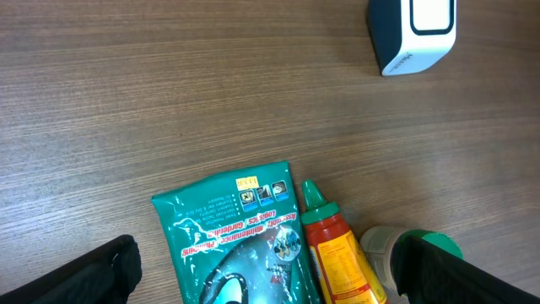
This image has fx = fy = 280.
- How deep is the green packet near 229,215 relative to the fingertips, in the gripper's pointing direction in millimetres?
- 138 mm.
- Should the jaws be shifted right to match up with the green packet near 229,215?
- No.
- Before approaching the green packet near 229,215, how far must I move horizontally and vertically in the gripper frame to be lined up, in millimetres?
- Left 39 mm, then down 98 mm.
